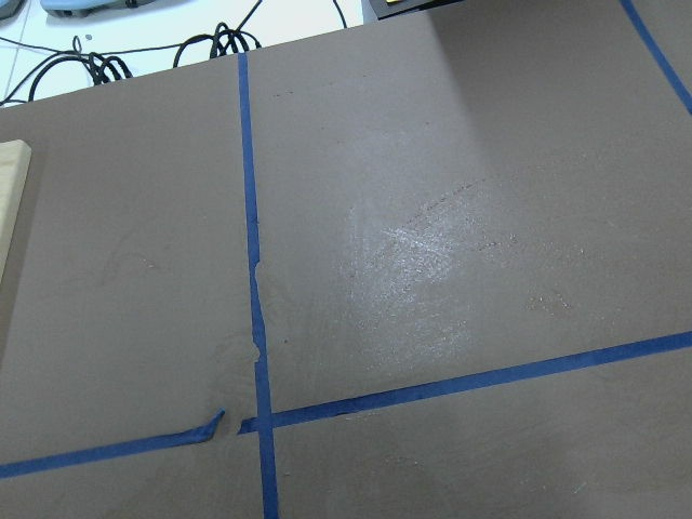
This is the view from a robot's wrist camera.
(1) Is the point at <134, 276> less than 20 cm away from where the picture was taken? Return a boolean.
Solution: False
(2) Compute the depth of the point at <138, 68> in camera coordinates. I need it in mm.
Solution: The camera is 720 mm from the point at <138, 68>.
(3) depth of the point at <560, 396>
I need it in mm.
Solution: I'd say 340 mm.
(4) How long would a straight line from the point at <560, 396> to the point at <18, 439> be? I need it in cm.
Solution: About 40.1 cm, straight-line.
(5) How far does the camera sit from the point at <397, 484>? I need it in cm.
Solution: About 32.9 cm from the camera.
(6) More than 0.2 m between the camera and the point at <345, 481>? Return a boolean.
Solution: True
